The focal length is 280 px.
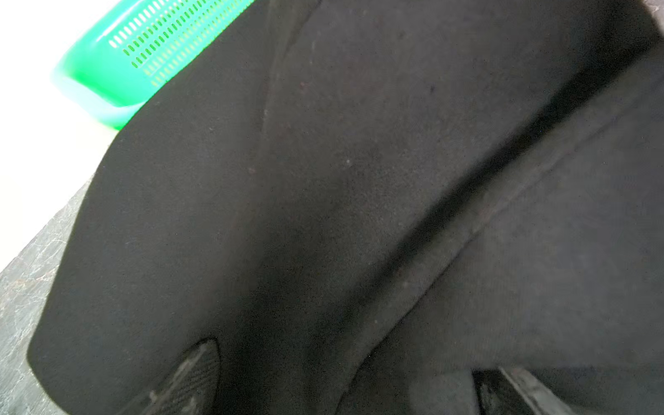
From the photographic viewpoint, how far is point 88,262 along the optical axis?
0.131m

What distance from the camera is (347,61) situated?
0.243ft

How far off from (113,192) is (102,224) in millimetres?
15

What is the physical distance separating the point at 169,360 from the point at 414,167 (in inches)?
4.71

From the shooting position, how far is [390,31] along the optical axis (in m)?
0.070

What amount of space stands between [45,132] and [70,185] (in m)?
0.064

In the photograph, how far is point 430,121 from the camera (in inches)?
2.92

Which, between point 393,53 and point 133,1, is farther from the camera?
point 133,1

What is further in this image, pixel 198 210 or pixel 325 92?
pixel 198 210

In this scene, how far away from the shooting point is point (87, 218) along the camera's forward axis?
13.7 cm

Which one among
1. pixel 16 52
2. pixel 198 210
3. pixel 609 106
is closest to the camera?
pixel 609 106

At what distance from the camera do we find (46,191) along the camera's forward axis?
1.177ft

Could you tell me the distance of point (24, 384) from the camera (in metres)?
0.233

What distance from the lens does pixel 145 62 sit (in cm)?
33.9

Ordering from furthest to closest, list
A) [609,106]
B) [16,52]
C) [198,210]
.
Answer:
[16,52], [198,210], [609,106]

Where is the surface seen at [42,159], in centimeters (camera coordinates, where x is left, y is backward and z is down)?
(34.5, -34.8, -5.4)

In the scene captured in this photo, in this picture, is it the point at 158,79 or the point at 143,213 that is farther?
the point at 158,79

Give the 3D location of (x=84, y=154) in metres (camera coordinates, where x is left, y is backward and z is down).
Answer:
(0.319, -0.375, -0.064)

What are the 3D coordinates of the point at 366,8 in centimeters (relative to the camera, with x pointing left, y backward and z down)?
(-0.9, -7.0, -4.8)

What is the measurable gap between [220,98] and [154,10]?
31.4 cm

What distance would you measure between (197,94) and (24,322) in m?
0.303

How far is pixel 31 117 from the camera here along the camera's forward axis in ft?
1.083

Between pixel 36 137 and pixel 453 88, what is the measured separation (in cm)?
46.3
